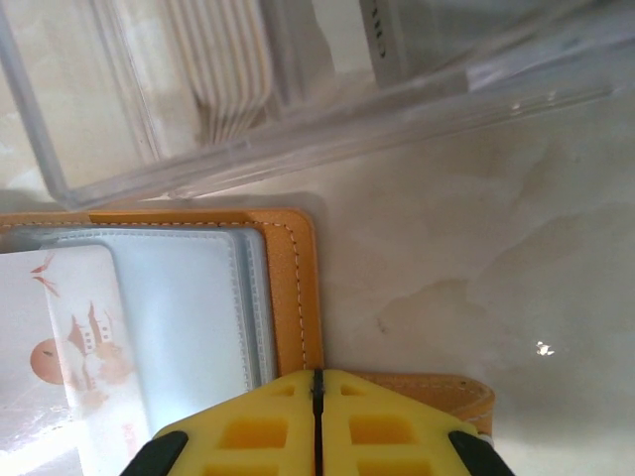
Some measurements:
Prompt: How far does the point at 337,244 lie from the point of view of this shot (cm)? Format: JSON
Response: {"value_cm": 8.6}

Prompt: In three-dimensional space, how far apart are the point at 515,369 and the point at 211,207 (cm)? Format: JSON
Response: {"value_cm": 7.7}

Prompt: I want to know how far the point at 415,203 is from the point at 337,244. [cm] Format: JSON
Response: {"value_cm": 1.9}

Prompt: For this image, determine the depth of the point at 290,43. [cm] Format: JSON
Response: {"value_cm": 7.8}

Prompt: Compute the depth of the point at 140,50 in camera coordinates. [cm] Format: JSON
Response: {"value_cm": 8.5}

